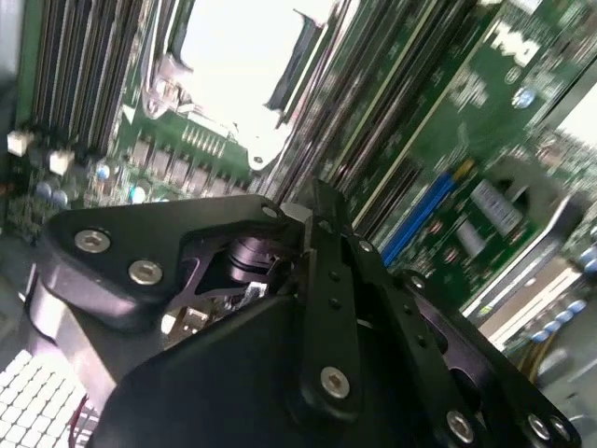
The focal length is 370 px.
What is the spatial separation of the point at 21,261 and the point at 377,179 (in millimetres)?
205

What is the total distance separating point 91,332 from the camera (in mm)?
67

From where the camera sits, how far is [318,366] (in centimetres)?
6.7

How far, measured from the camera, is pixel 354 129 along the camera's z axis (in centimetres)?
17.4

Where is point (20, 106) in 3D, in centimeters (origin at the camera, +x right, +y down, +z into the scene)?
(-13.6, -5.6, 18.0)

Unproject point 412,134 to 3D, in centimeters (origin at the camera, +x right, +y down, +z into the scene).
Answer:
(5.4, -4.1, 17.4)

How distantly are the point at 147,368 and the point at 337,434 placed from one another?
0.109 ft

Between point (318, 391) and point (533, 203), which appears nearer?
point (318, 391)

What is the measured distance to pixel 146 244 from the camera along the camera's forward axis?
0.08 meters

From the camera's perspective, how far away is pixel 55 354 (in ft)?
0.25

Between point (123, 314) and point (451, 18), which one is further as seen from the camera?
point (451, 18)

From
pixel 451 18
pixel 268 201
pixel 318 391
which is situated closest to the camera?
pixel 318 391

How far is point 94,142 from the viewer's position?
0.608 feet

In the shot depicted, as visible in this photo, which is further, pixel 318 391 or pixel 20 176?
pixel 20 176

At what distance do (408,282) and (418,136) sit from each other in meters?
0.08

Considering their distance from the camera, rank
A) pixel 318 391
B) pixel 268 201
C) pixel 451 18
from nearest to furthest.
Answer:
pixel 318 391 < pixel 268 201 < pixel 451 18

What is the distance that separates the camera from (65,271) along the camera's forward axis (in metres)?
0.07

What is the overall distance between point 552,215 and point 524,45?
81 mm

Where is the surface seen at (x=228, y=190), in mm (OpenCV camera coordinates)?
(-36, -16, 195)

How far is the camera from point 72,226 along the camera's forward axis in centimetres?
7.4

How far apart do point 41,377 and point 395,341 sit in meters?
0.17

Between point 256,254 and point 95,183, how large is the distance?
131mm

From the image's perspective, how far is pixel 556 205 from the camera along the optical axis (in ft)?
0.39
